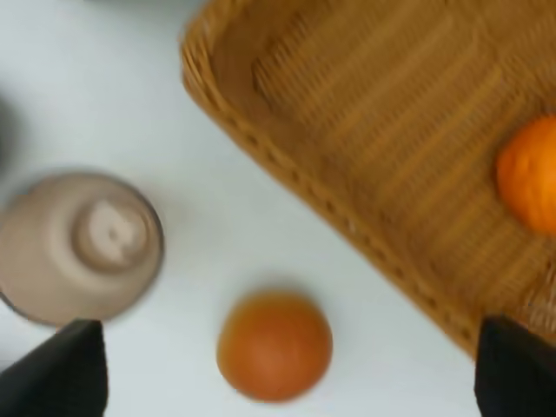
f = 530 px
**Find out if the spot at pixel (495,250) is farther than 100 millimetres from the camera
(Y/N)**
Y

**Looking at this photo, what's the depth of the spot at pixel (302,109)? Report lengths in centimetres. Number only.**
33.2

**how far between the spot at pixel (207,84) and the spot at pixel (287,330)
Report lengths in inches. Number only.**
5.6

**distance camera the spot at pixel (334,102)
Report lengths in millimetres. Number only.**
342

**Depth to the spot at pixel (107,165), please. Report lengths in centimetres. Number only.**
32.3

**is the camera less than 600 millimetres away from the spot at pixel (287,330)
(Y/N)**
Y

